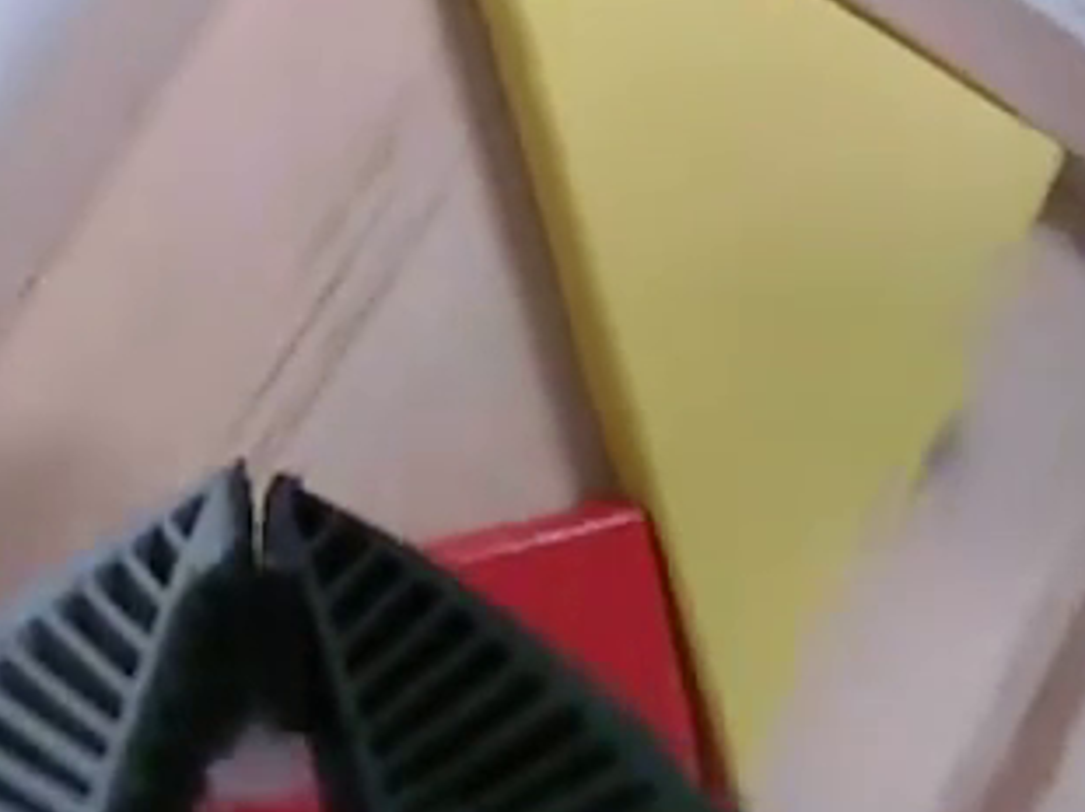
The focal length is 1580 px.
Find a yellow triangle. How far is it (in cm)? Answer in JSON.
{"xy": [785, 208], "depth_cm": 15.0}
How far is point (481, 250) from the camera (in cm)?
14.7
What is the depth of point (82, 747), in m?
0.099
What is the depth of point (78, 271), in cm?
14.1
